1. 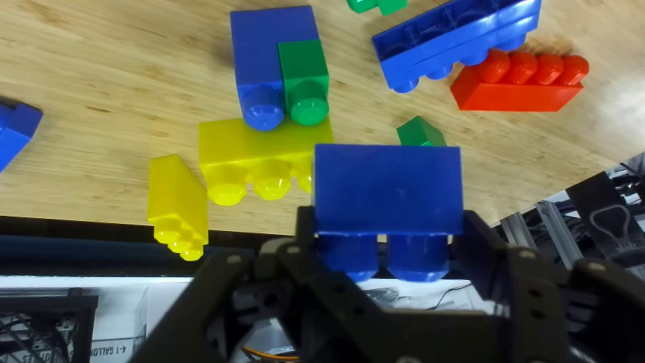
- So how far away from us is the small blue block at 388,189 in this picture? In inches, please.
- The depth is 6.1 inches.
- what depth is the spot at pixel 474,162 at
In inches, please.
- The camera is 21.8 inches from the spot at pixel 474,162.
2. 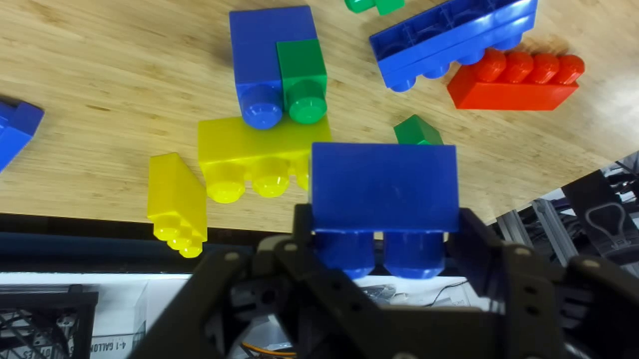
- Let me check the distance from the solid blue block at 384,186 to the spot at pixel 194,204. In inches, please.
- Roughly 13.1 inches in a straight line.
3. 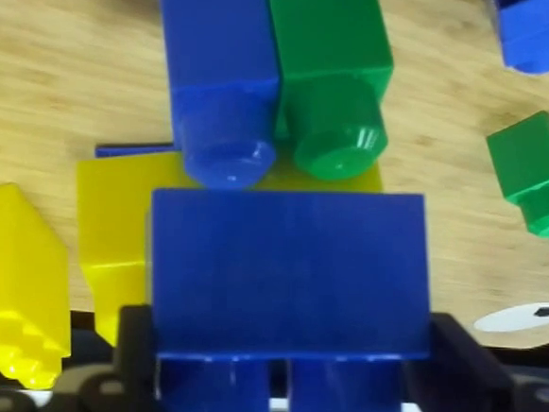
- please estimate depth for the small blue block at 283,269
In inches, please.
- Roughly 6.1 inches from the viewpoint.
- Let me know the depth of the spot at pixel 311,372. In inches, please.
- 6.1 inches.
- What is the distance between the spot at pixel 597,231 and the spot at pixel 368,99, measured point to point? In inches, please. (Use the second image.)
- The distance is about 25.1 inches.
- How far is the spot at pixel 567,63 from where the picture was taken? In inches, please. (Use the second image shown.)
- Looks like 14.7 inches.
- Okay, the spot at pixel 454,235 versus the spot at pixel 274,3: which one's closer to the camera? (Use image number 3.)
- That's the spot at pixel 274,3.
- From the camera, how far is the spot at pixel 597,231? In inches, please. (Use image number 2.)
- Close to 28.9 inches.
